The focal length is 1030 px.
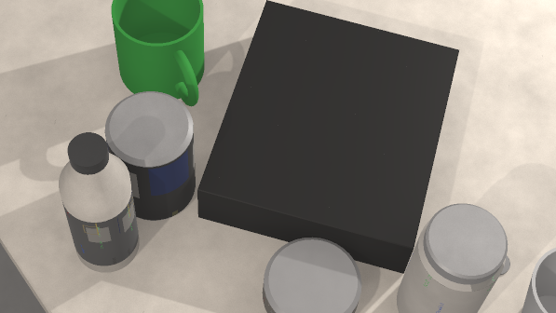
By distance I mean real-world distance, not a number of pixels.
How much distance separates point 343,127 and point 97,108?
0.797ft

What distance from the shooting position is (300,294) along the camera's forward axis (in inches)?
34.79

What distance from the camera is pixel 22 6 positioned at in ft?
3.47

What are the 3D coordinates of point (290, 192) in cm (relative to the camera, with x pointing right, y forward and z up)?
(1.1, 90.8, -3.1)

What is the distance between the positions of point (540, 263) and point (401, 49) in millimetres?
253

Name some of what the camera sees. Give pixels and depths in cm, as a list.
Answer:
- jar (452,271): 78.7 cm
- can (311,288): 88.7 cm
- mug (160,21): 103.3 cm
- box (330,135): 93.9 cm

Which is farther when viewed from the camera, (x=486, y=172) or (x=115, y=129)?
(x=486, y=172)

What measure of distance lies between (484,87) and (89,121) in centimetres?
39.4

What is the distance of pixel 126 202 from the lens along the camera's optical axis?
837mm

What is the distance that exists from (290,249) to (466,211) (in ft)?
0.56

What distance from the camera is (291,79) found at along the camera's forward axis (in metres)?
0.97

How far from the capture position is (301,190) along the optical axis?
909 millimetres

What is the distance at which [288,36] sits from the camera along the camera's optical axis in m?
0.99

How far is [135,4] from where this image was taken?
994mm

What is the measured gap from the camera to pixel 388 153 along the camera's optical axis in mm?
933

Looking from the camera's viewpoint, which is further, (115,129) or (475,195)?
(475,195)

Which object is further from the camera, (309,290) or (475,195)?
(475,195)

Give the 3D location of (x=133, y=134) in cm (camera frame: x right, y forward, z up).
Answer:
(-12.0, 86.6, 1.8)
